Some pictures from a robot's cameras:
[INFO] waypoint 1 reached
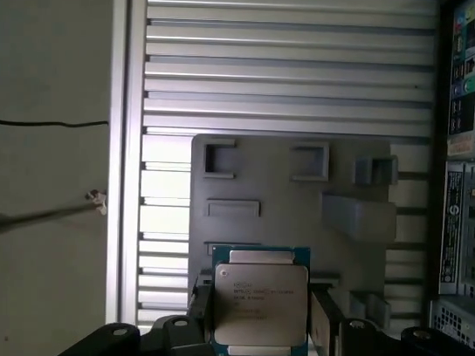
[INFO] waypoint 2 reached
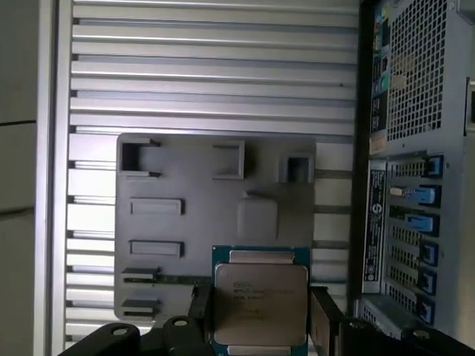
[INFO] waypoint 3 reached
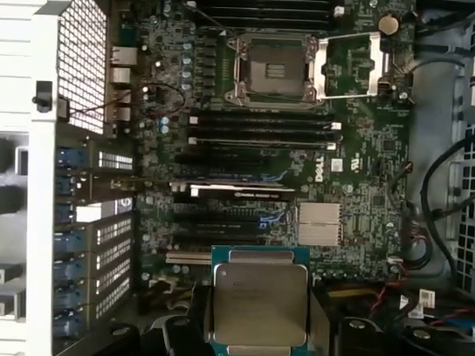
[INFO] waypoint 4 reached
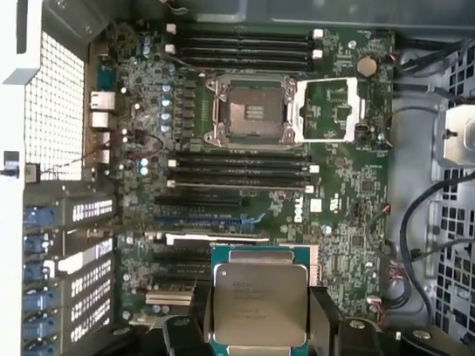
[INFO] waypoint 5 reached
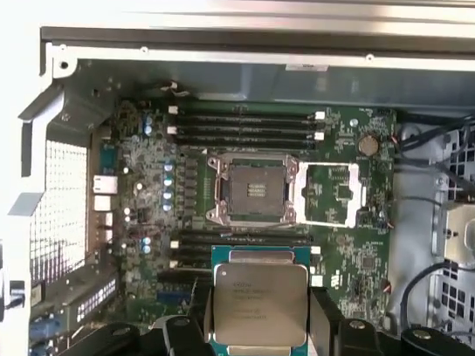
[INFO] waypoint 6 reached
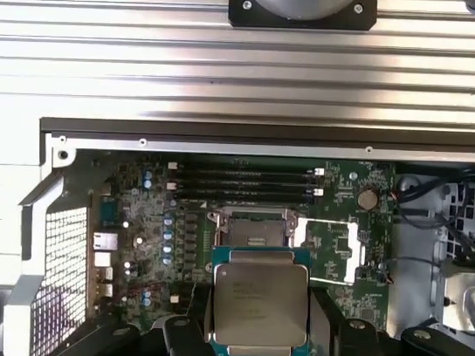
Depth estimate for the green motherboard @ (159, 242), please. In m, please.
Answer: 0.361
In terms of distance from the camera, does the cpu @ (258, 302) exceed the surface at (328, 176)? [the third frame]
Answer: No
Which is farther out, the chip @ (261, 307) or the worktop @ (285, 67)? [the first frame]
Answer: worktop
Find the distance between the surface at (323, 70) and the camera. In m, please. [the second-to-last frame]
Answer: 0.260
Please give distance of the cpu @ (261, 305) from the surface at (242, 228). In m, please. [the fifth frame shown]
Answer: 0.207
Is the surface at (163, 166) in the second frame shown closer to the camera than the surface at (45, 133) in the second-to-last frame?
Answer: No
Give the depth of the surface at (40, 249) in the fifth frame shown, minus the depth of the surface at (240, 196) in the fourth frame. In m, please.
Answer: -0.114
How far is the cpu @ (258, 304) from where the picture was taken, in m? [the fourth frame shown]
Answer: 0.154
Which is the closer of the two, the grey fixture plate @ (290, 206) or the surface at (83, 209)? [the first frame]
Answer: grey fixture plate @ (290, 206)
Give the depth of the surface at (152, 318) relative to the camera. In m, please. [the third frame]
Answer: 0.303
